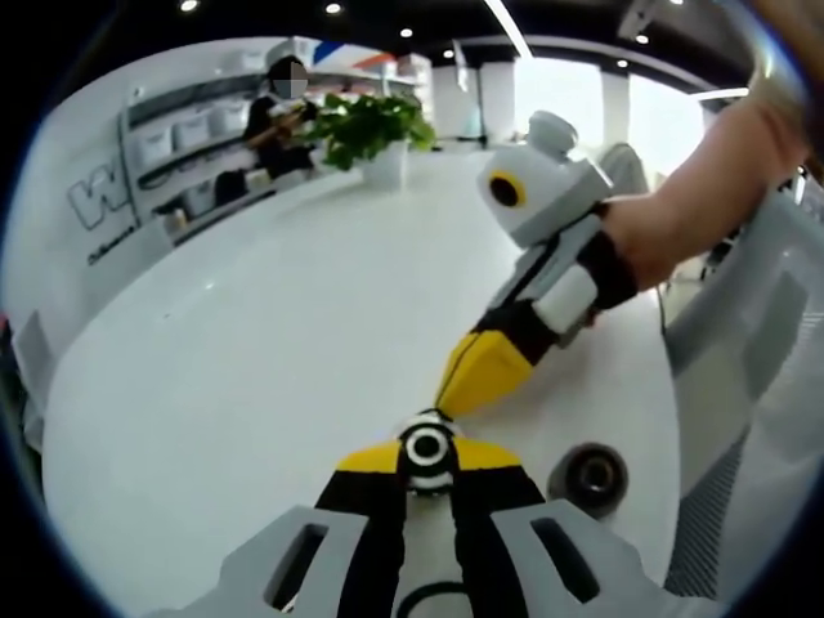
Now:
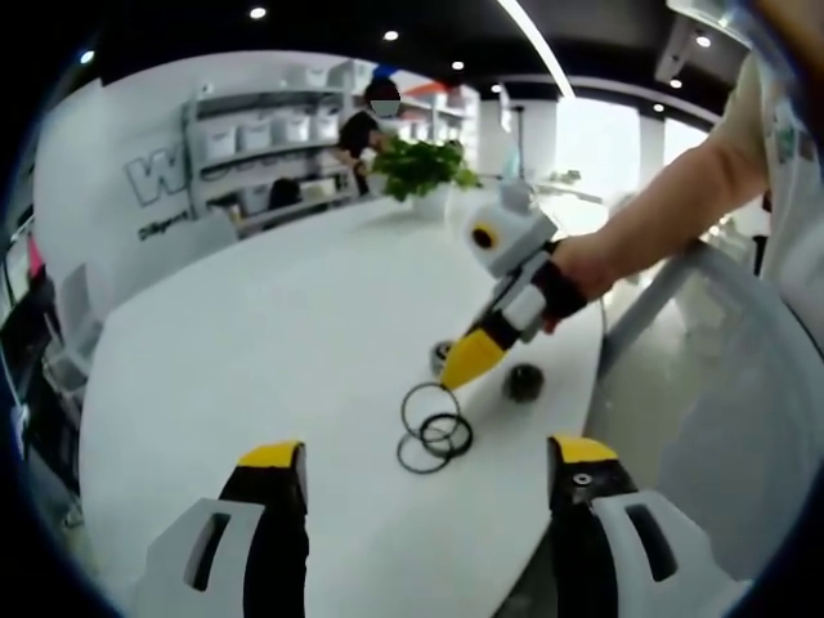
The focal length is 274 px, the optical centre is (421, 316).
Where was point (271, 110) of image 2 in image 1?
[208, 102]
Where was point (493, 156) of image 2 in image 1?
[451, 118]
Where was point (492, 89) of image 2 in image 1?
[444, 55]
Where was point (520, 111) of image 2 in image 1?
[478, 72]
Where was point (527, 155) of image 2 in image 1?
[486, 116]
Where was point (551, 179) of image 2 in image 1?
[513, 139]
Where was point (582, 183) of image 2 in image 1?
hidden
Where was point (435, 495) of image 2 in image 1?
out of view
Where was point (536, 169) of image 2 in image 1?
[496, 129]
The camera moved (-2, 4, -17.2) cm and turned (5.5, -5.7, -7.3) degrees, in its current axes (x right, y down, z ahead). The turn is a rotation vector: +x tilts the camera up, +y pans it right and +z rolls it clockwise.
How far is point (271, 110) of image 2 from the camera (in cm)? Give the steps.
Match in image 1: (208, 102)
Lens distortion: too large to triangulate
Depth ≈ 176.1 cm
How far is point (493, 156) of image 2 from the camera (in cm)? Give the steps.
Match in image 1: (451, 118)
Lens distortion: too large to triangulate
Depth ≈ 439.7 cm
